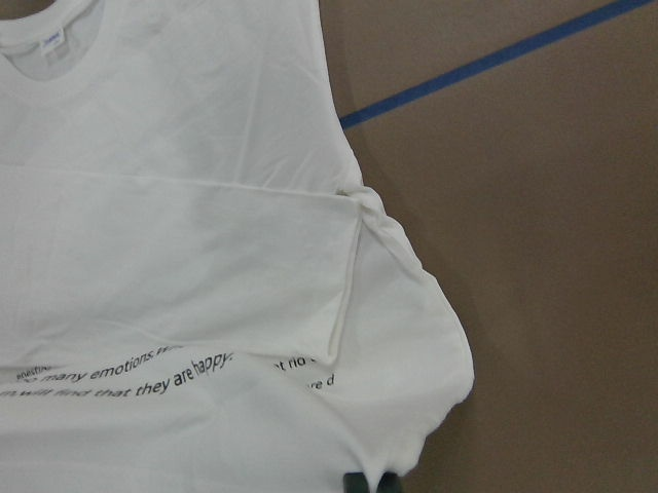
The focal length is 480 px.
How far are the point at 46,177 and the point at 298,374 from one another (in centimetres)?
31.4

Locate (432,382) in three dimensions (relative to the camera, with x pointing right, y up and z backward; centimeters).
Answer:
(7.3, -9.8, -33.9)

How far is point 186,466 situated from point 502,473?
214 millimetres

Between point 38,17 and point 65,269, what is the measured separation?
0.254 m

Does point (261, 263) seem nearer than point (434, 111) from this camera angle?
No

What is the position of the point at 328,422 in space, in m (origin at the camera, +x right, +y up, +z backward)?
(-0.001, -0.079, -0.210)

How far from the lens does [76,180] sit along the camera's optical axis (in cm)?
45.0

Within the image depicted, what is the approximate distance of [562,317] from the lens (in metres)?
0.325

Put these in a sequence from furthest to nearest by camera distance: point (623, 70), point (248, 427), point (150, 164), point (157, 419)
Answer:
point (150, 164)
point (623, 70)
point (157, 419)
point (248, 427)

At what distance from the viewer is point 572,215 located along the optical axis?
0.326 m

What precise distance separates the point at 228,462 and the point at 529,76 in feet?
1.041

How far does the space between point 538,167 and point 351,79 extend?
15.6 centimetres

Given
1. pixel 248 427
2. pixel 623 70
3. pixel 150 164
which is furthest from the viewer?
pixel 150 164

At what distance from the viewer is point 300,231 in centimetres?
37.9

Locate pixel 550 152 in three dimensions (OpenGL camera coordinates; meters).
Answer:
(0.153, 0.065, -0.331)

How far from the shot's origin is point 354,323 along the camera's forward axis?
1.196ft

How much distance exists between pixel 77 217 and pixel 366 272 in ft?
0.928

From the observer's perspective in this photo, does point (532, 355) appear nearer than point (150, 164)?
Yes

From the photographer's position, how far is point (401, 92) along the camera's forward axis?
36.3cm

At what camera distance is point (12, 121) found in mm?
477

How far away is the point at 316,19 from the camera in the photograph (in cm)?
37.9

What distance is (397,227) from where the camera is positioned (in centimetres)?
35.5

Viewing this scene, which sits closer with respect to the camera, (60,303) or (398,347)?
(398,347)
